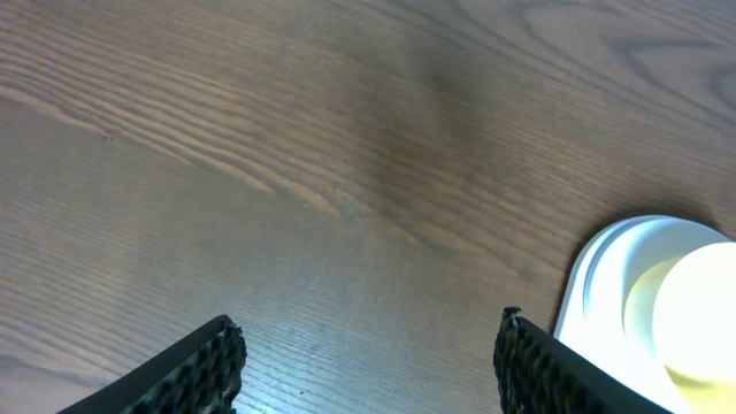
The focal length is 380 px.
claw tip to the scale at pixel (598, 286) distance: 26.2 cm.
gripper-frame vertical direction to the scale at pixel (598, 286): Down.
